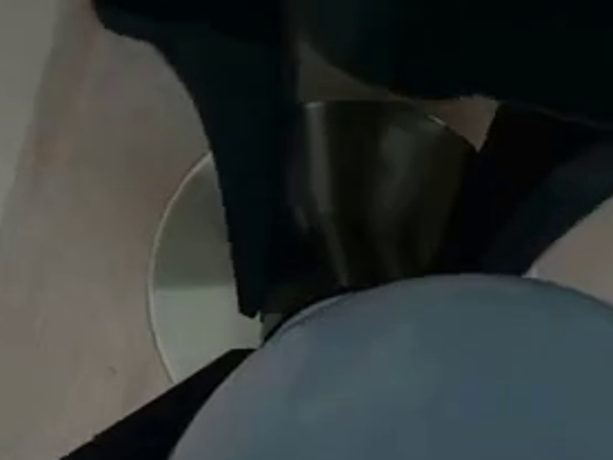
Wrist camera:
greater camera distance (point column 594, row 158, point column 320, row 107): point column 320, row 107
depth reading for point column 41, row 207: 7.5 in
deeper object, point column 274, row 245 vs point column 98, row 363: point column 98, row 363
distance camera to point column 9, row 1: 7.2 in
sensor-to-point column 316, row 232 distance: 6.4 in
